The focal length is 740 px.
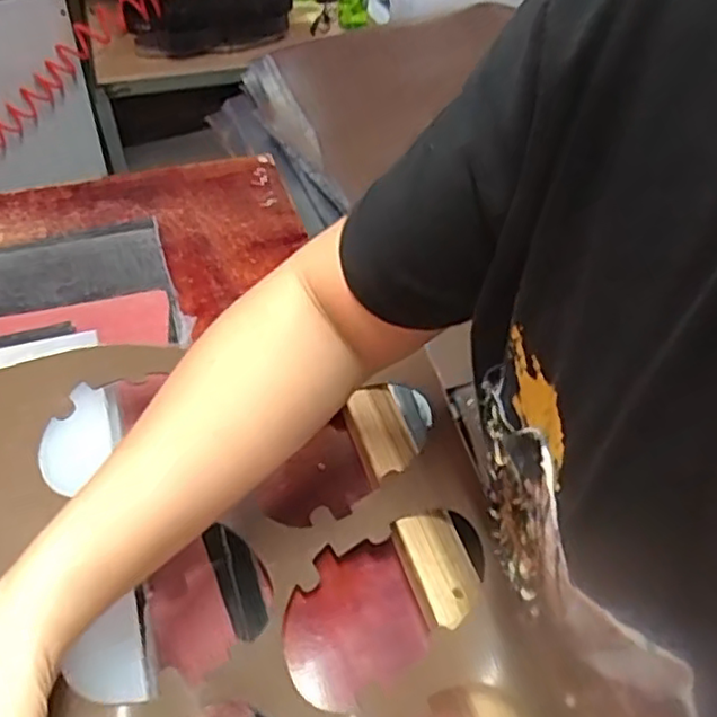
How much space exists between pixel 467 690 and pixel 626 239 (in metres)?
0.249

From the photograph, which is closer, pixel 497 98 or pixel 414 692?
pixel 497 98

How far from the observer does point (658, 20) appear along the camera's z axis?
208mm

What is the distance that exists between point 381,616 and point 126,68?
140.2 cm

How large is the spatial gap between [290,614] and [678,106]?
12.88 inches

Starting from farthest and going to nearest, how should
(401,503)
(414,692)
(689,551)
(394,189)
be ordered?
(401,503) > (414,692) > (394,189) > (689,551)

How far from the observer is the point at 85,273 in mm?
614

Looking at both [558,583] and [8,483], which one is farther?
[8,483]

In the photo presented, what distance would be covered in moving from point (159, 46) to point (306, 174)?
0.693 meters

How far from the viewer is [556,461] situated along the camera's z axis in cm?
25.4

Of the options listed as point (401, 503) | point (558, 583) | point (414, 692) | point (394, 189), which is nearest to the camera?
point (558, 583)

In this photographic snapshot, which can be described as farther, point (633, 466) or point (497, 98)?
point (497, 98)

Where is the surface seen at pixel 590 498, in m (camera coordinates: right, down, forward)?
(0.074, 0.045, 0.237)

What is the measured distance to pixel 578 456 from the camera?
0.803ft

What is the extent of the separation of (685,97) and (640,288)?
0.182ft

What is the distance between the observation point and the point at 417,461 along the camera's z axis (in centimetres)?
45.0

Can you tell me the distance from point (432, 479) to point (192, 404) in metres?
0.172

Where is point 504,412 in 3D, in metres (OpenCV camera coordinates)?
(0.057, 0.021, 0.291)

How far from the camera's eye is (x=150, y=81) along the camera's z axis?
1.517 m

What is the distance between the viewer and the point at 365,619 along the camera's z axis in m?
0.423

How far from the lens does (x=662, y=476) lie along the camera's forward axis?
0.213 meters

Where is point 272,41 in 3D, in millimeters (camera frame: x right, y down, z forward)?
(-189, -694, 1593)

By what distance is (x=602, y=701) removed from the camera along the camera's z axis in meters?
0.241
